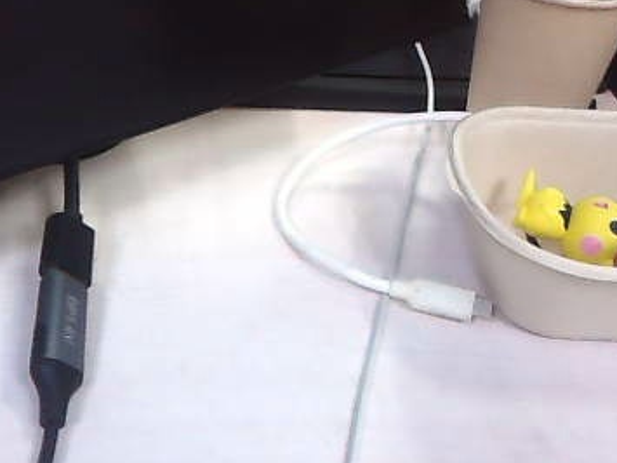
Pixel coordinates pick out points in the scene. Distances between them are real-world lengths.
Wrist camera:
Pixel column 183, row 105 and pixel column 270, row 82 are 0.044 meters apart.
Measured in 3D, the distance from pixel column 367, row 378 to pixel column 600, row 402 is 0.081 meters.
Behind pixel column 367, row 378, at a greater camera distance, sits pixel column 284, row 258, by 0.047 meters.
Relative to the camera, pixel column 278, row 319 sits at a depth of 0.303 meters.
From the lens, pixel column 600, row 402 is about 0.288 meters away.
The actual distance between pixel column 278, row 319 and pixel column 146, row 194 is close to 0.096 meters.
